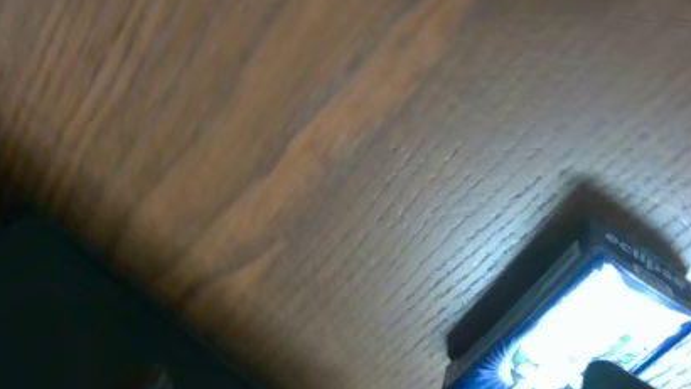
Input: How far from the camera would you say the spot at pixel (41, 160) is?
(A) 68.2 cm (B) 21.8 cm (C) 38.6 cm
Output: (B) 21.8 cm
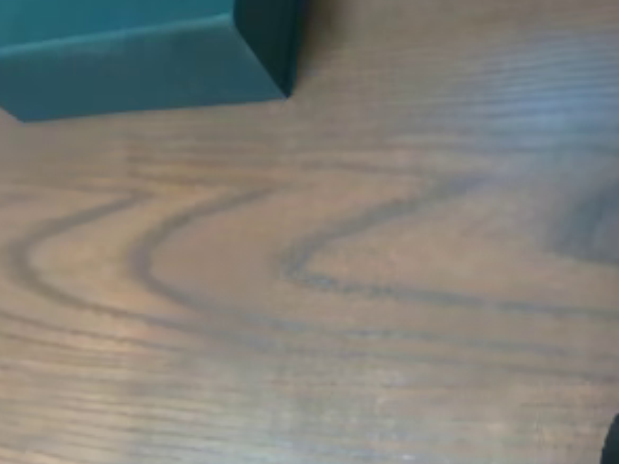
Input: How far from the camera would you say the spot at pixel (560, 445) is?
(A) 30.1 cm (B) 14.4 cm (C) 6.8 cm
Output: (A) 30.1 cm
